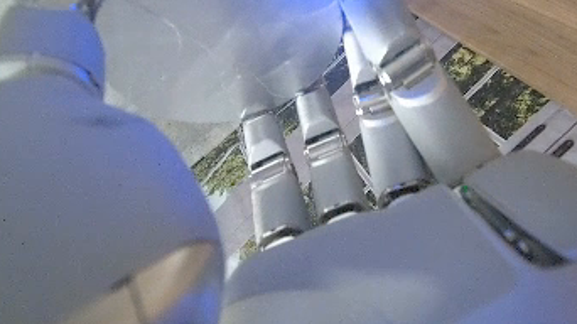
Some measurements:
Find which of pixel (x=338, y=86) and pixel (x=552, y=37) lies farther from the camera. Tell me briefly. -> That's pixel (x=338, y=86).
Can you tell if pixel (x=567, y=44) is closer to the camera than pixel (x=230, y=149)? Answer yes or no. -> Yes
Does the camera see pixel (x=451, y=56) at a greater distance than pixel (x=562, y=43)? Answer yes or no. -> Yes
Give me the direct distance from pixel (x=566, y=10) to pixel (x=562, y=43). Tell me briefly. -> roughly 5.2 cm
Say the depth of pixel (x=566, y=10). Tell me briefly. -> Somewhere near 38.2 cm.
